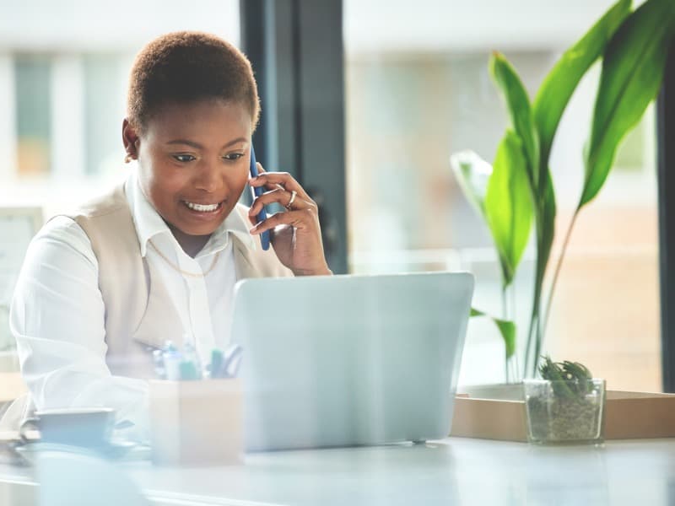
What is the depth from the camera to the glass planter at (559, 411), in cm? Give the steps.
Edge pixels: (526, 411), (604, 411)
Actual size across the line of sight ≈ 10.9 cm
Size in the image = 604 − 526 = 78 px
Focal length ≈ 2540 px
Distance = focal length × actual size ÷ size in the image = 2540 × 10.9 ÷ 78 = 354.9 cm
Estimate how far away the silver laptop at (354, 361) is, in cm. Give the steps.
Edge pixels: (233, 340), (465, 340)
Actual size across the line of sight ≈ 31.2 cm
Size in the image = 465 − 233 = 232 px
Distance = focal length × actual size ÷ size in the image = 2540 × 31.2 ÷ 232 = 341.6 cm
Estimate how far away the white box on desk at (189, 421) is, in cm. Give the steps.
Edge pixels: (148, 421), (243, 421)
Actual size across the line of sight ≈ 12.2 cm
Size in the image = 243 − 148 = 95 px
Distance = focal length × actual size ÷ size in the image = 2540 × 12.2 ÷ 95 = 326.2 cm
